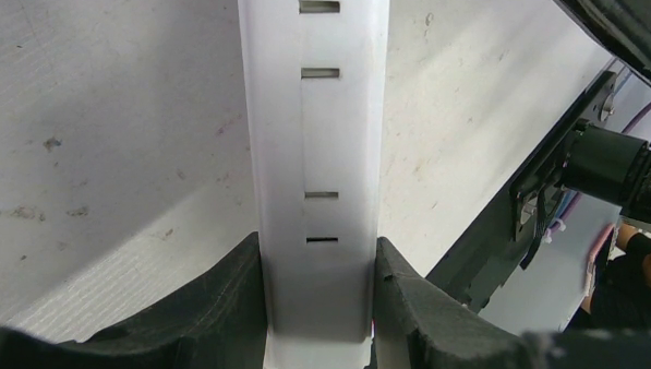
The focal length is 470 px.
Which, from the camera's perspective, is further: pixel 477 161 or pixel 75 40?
pixel 477 161

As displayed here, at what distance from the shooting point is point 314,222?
11.8 centimetres

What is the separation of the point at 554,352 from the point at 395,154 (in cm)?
21.9

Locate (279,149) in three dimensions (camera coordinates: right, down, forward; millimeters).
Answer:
(-10, -8, 109)

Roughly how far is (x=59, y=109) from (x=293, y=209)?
0.227ft

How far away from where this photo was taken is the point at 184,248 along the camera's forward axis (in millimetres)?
173

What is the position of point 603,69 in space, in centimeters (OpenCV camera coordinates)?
(27.0, -11.2, 44.9)

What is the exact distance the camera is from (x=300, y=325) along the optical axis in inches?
5.22

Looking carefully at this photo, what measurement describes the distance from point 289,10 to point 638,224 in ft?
1.334

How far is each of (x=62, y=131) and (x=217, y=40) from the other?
54 mm

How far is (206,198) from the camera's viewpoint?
17.2cm

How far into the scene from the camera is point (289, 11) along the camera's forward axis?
0.096 meters

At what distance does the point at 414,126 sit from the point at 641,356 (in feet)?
0.737

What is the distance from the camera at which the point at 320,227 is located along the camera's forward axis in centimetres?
11.8

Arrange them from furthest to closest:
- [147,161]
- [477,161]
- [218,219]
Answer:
[477,161] → [218,219] → [147,161]

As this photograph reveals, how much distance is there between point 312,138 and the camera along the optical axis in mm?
108

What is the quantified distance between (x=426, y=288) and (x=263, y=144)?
48 millimetres

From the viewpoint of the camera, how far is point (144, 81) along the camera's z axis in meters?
0.141

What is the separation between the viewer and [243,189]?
0.601ft

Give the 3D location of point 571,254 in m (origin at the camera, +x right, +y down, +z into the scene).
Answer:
(0.349, 0.099, 0.654)

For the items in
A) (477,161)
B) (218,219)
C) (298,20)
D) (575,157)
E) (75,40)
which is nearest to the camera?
(298,20)

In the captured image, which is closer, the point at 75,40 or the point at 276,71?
the point at 276,71

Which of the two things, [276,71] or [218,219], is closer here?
[276,71]
